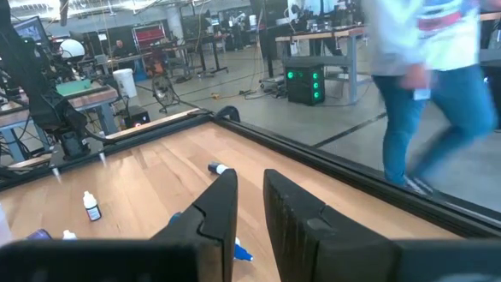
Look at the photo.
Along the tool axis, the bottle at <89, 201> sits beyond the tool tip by 282 millimetres.
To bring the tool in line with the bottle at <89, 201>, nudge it left.
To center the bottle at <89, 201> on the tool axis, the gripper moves 229 millimetres to the left and 192 millimetres down.
